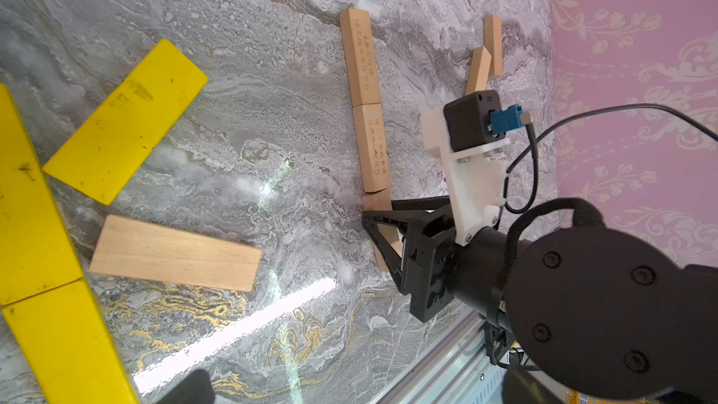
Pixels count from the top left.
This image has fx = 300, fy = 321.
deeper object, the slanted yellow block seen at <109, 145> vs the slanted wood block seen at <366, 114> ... the slanted wood block
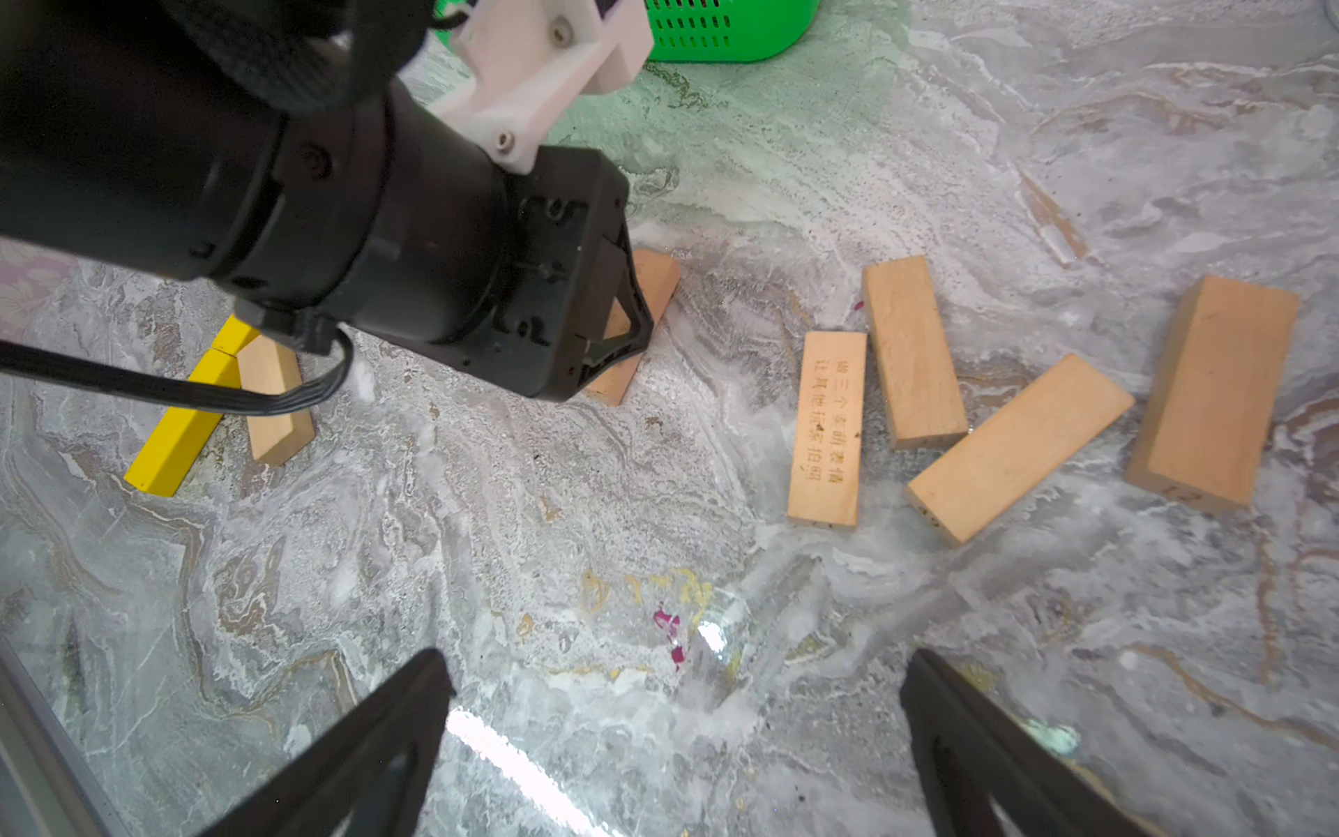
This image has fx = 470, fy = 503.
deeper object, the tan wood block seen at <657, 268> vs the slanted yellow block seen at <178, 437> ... the slanted yellow block
